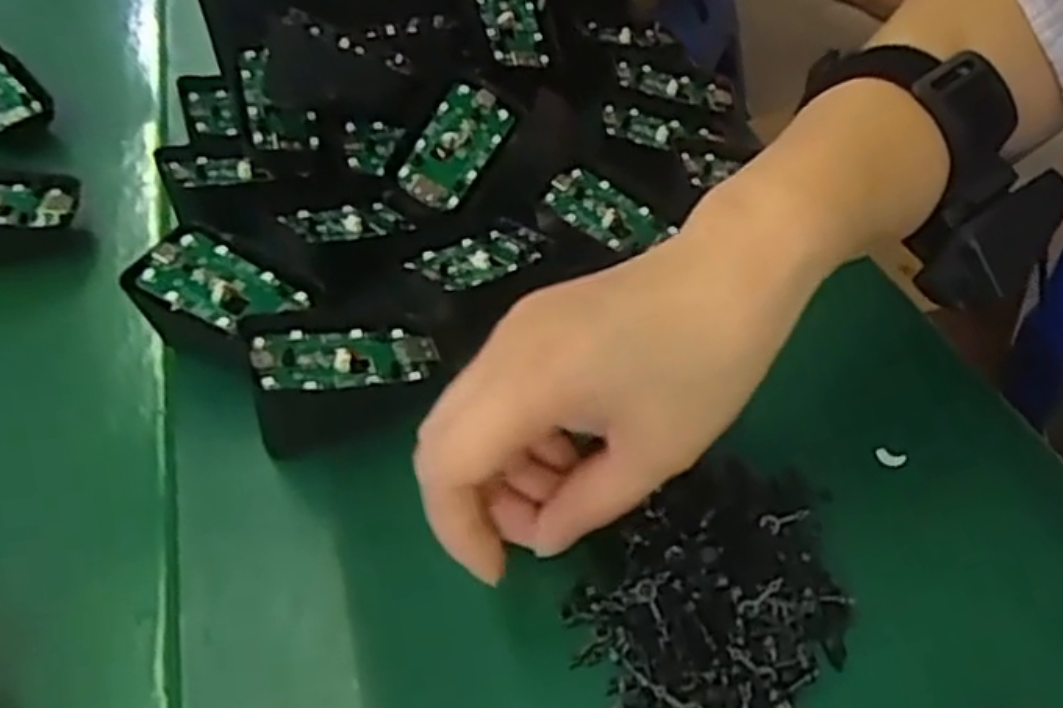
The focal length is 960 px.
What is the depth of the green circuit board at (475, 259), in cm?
40.0
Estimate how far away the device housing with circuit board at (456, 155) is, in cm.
44.9
